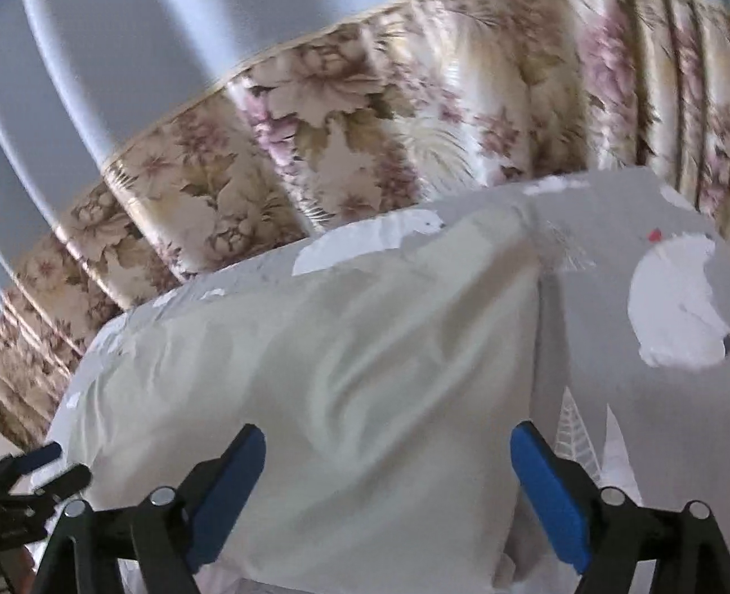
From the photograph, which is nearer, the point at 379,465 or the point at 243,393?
the point at 379,465

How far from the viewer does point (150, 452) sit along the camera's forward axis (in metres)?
0.201

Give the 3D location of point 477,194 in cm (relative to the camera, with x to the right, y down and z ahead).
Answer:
(12.7, -12.0, 37.3)

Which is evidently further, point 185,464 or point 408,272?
point 408,272

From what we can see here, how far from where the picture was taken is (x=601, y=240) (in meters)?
0.245

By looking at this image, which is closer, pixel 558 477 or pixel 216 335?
pixel 558 477

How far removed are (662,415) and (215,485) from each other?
0.215 m

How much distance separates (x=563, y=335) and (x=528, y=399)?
6.1 cm

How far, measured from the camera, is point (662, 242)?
21.6cm

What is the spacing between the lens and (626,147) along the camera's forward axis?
30.6 cm

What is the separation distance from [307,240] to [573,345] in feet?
1.126

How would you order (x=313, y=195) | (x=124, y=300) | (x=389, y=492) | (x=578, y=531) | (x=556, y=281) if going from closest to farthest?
(x=578, y=531)
(x=389, y=492)
(x=556, y=281)
(x=313, y=195)
(x=124, y=300)

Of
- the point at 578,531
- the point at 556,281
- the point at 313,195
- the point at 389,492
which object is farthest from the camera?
the point at 313,195

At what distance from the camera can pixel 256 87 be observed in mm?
357

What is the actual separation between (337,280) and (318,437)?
12.3 cm

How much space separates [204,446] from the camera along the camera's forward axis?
190 millimetres

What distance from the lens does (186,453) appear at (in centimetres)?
19.2

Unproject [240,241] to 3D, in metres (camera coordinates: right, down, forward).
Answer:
(-0.210, -0.096, 0.553)

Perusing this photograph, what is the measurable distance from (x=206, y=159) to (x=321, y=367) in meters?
0.444

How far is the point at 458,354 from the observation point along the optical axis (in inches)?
7.25

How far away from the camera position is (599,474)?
0.130 metres

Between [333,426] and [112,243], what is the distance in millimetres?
627

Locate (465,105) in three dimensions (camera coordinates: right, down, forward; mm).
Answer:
(108, -217, 336)
